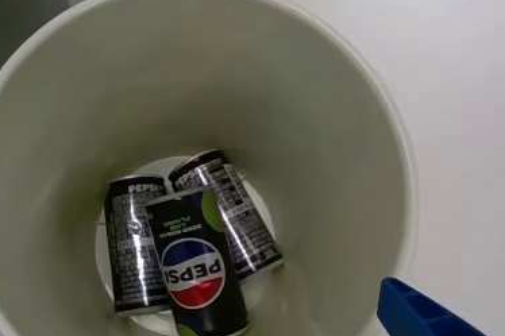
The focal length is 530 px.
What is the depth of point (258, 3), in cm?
27.1
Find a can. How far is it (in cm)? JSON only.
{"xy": [191, 243], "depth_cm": 37.3}
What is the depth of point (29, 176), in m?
0.304
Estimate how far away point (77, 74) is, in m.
0.301
